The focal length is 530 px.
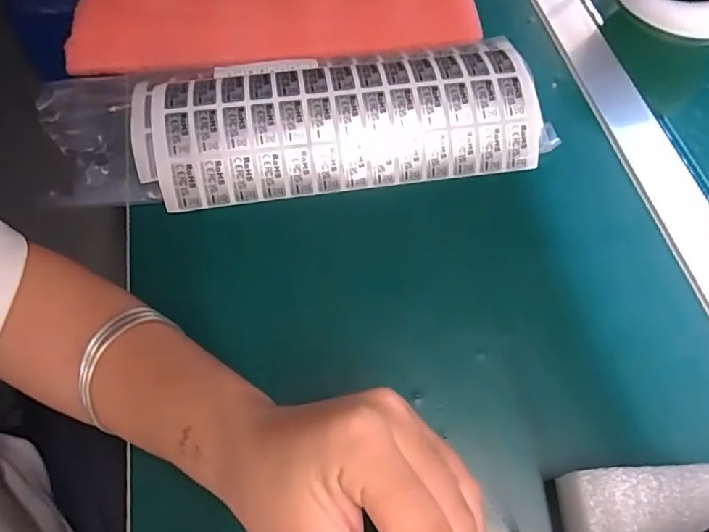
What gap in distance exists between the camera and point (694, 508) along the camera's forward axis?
0.235 metres

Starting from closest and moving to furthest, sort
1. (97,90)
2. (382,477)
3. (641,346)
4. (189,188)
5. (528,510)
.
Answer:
(382,477) < (528,510) < (641,346) < (189,188) < (97,90)

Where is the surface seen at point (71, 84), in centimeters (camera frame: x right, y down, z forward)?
(-20.9, -13.4, 38.9)

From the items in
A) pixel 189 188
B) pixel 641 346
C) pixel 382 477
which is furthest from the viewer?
pixel 189 188

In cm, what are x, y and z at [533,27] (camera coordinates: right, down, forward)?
(15.2, -20.2, 44.5)

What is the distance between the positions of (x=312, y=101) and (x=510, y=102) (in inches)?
5.40

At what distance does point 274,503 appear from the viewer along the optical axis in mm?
188

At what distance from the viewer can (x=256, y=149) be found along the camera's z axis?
35.0 centimetres

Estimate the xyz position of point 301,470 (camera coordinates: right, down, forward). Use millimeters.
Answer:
(-18, 71, 182)

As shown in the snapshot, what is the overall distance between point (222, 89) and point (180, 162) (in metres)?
0.060

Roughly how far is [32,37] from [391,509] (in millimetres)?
1401

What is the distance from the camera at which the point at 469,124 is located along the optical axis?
0.362m

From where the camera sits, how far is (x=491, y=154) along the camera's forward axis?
14.50 inches

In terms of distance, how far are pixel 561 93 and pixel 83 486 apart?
530 mm

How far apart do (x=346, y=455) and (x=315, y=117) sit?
24.6 cm

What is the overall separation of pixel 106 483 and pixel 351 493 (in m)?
0.407

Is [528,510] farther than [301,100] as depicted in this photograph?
No

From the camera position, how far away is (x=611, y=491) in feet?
0.784

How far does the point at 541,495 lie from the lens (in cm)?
27.7

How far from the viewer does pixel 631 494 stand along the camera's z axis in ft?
0.781

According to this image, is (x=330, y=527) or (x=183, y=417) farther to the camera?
(x=183, y=417)

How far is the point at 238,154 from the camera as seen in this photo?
1.144 ft

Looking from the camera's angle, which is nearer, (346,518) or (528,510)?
(346,518)
